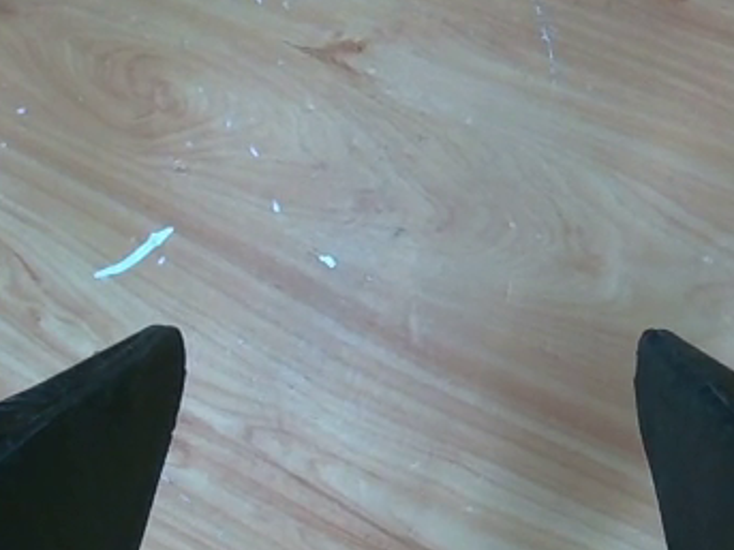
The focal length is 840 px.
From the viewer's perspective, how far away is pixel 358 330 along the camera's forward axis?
0.276 m

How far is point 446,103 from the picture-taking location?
271 millimetres

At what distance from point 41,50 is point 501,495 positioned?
0.230 m

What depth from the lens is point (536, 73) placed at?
0.863 feet

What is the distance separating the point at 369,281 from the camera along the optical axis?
0.275 meters

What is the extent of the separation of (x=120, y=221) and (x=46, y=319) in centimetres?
4.5

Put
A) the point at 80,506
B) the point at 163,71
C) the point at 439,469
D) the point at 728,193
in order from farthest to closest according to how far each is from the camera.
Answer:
the point at 163,71
the point at 439,469
the point at 728,193
the point at 80,506

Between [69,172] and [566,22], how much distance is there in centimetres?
18.4

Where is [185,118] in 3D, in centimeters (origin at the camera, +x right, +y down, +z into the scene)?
(-6.3, -5.5, 29.8)

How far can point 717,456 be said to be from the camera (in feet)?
0.341

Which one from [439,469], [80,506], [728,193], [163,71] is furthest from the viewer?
[163,71]

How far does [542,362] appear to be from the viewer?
0.258 metres

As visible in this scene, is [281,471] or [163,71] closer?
[281,471]

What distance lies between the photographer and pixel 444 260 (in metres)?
0.268

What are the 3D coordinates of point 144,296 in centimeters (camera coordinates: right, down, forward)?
(-7.7, 0.7, 29.9)

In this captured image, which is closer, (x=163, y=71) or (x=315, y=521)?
(x=315, y=521)

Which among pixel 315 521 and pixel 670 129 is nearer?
pixel 670 129

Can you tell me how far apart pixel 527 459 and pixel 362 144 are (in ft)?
0.377

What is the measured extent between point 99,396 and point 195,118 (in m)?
0.194

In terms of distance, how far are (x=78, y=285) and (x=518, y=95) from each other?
6.65 inches

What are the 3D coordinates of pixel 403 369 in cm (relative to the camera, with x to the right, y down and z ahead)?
(1.2, 3.0, 27.1)

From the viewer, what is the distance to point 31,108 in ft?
1.040

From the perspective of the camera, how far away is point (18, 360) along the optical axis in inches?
12.27
